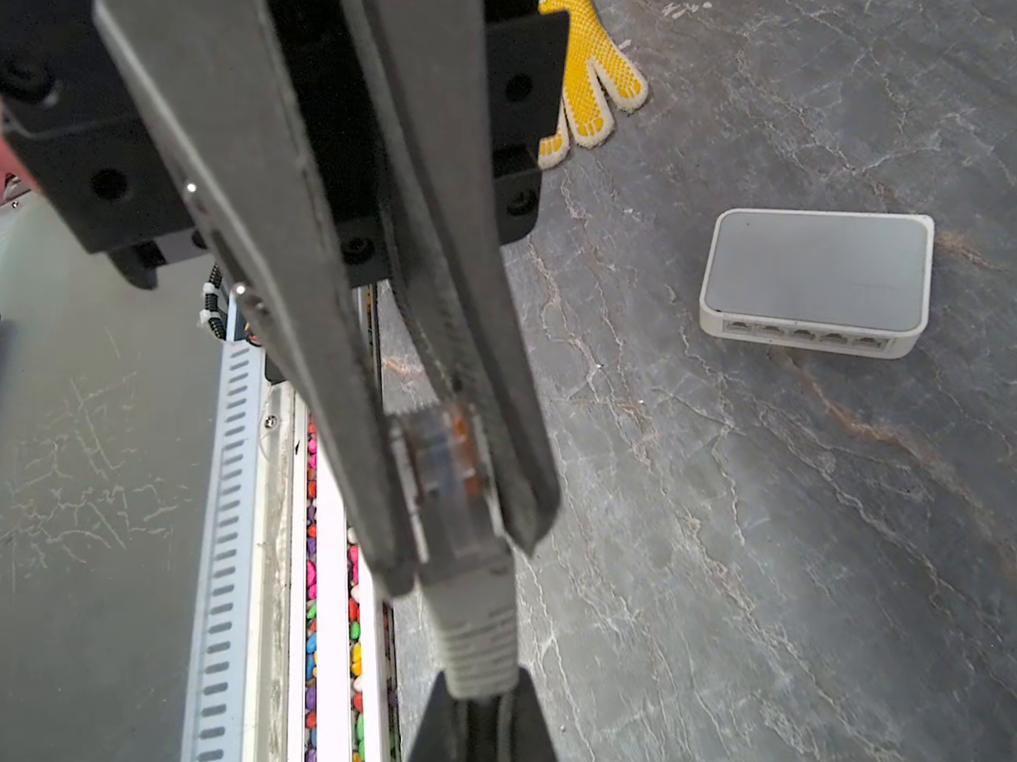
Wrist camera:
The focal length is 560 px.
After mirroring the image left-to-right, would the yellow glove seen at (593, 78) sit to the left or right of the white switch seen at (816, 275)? right
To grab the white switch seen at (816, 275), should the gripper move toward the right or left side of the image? right
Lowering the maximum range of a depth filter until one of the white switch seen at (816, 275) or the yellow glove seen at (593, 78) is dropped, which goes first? the yellow glove
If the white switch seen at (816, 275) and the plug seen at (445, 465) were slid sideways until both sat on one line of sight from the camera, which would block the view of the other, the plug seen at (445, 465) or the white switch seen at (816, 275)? the plug
